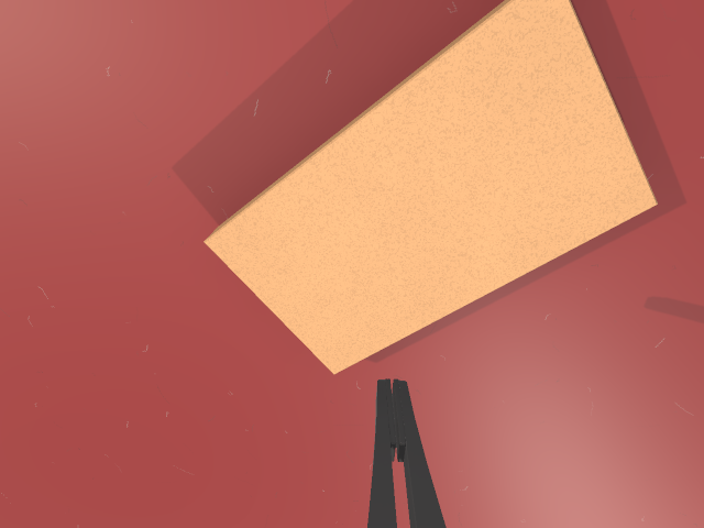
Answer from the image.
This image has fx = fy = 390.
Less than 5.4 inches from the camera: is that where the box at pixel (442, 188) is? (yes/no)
No.
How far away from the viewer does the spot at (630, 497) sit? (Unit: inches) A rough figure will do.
12
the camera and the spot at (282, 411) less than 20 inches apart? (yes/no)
Yes.
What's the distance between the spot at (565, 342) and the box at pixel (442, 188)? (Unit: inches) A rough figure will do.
5
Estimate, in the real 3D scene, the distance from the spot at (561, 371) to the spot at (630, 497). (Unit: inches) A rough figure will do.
6
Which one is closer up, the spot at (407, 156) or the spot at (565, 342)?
spot at (407, 156)
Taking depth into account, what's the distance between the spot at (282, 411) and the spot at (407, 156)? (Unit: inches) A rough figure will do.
8
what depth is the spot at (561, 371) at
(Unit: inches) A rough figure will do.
10
